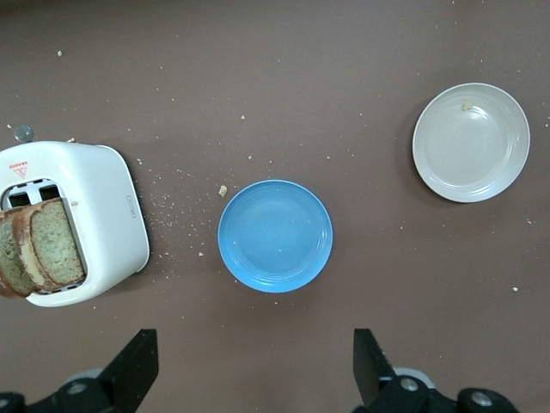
Were the toaster exchanged with an item placed at the very middle of the picture, in which direction, left or right, would the toaster be carried?
A) left
B) right
B)
Is a left pan the correct fix for the toaster being off-centre?
A) no
B) yes
B)
